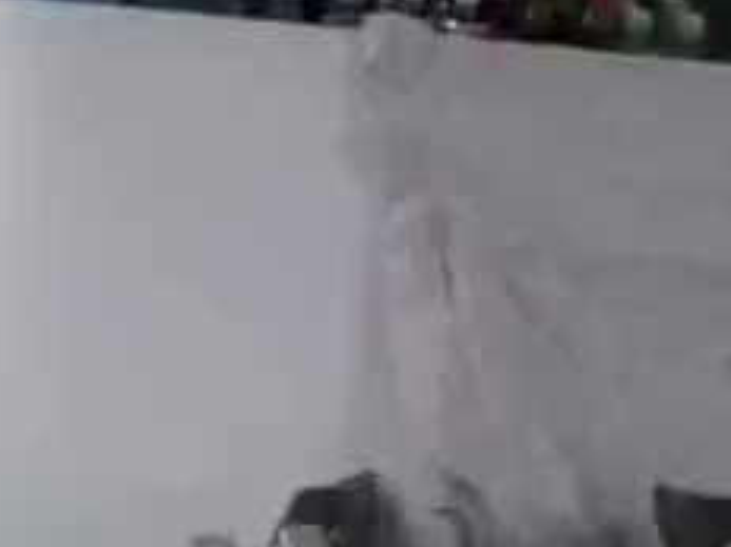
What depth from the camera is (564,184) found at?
14.83 inches

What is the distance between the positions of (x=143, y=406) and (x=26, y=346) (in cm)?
3.8

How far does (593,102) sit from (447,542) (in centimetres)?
27.1

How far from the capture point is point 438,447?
24.8 cm

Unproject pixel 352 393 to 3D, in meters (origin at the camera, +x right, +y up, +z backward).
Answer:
(-0.003, -0.030, -0.268)

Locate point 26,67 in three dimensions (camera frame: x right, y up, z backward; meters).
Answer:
(-0.129, 0.079, -0.412)

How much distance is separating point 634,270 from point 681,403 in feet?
0.22

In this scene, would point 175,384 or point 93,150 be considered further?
point 93,150

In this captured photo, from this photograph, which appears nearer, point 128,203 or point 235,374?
point 235,374

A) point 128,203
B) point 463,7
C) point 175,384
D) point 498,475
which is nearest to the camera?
point 498,475

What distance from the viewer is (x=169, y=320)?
0.29 metres

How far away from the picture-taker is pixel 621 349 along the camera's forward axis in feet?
0.96

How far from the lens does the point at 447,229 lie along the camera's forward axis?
32.8cm

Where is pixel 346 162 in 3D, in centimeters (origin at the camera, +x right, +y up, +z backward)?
(-0.6, 3.9, -37.3)

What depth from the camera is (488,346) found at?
0.28 metres

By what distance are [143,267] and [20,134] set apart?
91mm

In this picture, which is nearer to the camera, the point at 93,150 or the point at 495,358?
the point at 495,358

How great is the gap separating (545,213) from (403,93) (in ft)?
0.33

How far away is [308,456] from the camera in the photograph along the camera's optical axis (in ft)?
0.81

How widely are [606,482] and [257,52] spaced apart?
273 mm

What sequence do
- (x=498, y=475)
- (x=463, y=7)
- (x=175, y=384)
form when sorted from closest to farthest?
(x=498, y=475) → (x=175, y=384) → (x=463, y=7)

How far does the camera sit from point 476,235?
1.079 ft

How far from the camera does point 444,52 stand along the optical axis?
0.47 m
